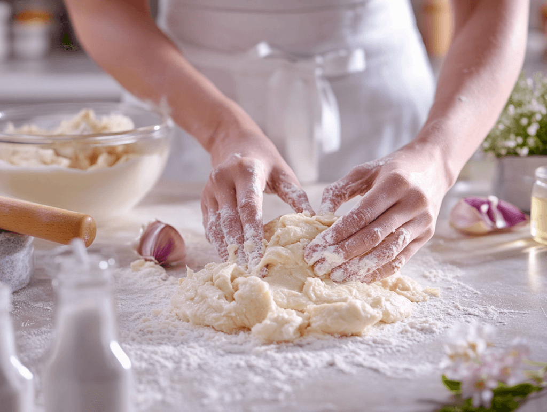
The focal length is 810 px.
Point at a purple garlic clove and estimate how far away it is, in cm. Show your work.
Pixel: (485, 215)
Endpoints: (450, 215), (525, 215)
Span in the image = 525 - 450 = 75 px
True span: about 8.5 cm
Depth = focal length * true span / span in the image = 810 * 8.5 / 75 = 91.8 cm
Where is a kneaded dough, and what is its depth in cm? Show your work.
Pixel: (289, 291)
Endpoints: (178, 291), (427, 295)
Span in the image = sqrt((427 - 178)^2 + (295 - 291)^2) = 249 px
True span: about 21.5 cm
Depth = focal length * true span / span in the image = 810 * 21.5 / 249 = 69.9 cm
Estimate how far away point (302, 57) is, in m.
1.051
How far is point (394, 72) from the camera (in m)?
1.099
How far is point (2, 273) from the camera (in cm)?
73.9
